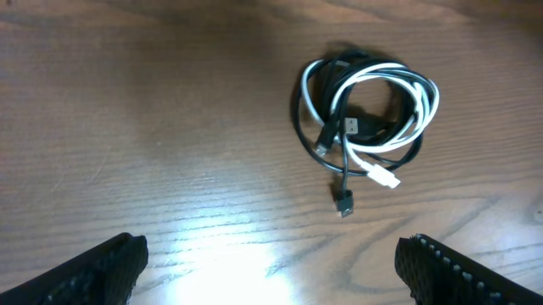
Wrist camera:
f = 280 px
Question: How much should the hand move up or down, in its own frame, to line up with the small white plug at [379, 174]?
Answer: Down: 3.1cm

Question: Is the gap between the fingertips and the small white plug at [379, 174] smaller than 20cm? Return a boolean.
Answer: True

